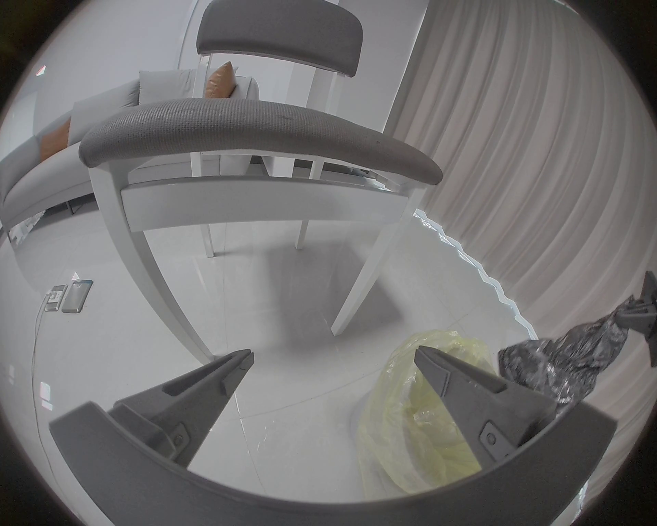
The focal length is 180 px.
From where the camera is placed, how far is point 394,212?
228mm

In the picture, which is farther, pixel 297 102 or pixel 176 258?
pixel 297 102

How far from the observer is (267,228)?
747mm

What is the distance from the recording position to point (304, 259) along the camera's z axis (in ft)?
2.18

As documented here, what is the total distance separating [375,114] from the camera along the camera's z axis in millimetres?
1456

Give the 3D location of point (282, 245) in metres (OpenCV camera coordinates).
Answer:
(-0.185, -0.077, 0.692)

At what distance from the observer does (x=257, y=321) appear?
0.44 m

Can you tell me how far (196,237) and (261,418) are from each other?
25.82 inches

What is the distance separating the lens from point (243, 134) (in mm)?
86

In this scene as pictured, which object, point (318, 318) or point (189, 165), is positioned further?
point (189, 165)

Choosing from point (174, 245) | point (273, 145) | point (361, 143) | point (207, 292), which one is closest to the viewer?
point (273, 145)

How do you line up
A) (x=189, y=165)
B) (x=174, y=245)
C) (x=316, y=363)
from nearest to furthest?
(x=316, y=363)
(x=174, y=245)
(x=189, y=165)

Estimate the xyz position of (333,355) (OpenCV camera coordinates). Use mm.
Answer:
(12, 232, 425)

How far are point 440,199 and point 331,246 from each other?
44.01 inches

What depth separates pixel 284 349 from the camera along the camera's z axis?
0.40 m

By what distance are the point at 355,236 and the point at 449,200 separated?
0.97 m

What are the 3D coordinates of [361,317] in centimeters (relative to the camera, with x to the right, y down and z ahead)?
(10.3, 16.3, 53.6)

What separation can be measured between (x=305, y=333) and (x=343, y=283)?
23.7cm

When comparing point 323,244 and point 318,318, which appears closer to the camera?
point 318,318

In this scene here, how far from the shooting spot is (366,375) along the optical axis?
40.4 cm

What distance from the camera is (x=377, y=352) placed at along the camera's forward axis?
0.46m

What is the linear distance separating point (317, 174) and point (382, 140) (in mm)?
417

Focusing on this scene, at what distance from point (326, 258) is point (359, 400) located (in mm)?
497
